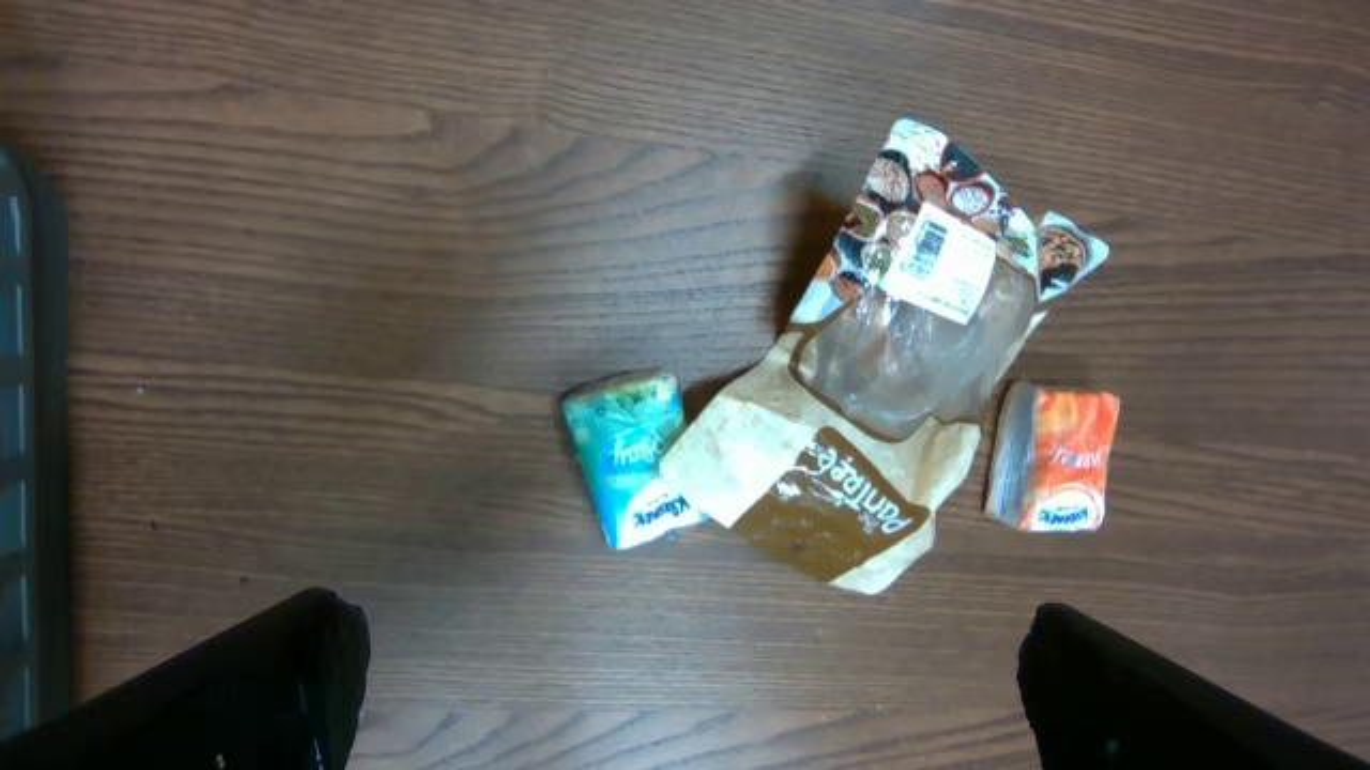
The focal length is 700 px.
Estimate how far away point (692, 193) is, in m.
0.34
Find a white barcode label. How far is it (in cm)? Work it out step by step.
Pixel: (945, 257)
Edges: (924, 306), (962, 222)
Span in pixels = sqrt((962 - 924)^2 + (306 - 222)^2) = 92 px
Physical span: about 3.8 cm
Depth = focal length * physical span / span in pixels = 700 * 3.8 / 92 = 28.9 cm
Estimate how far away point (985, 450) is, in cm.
37.7
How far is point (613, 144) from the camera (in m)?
0.33
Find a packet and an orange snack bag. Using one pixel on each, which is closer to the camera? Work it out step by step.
Packet: pixel (626, 413), depth: about 30.9 cm
Orange snack bag: pixel (1054, 441), depth: about 34.9 cm
Compare the depths: 30.9 < 34.9
Closer to the camera: packet
